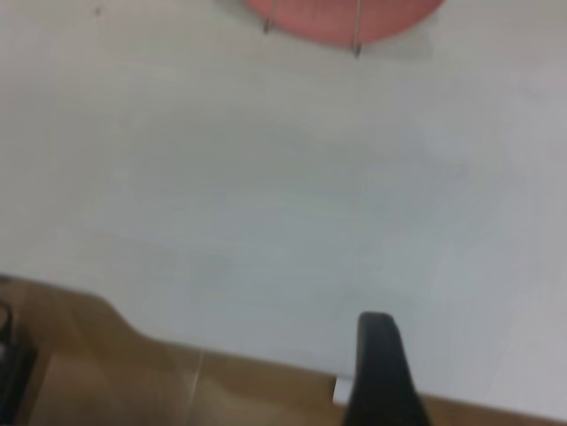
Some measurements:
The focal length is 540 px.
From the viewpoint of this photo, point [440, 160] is 0.45 meters away.
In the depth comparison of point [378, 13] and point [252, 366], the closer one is point [252, 366].
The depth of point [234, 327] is 0.40 meters.
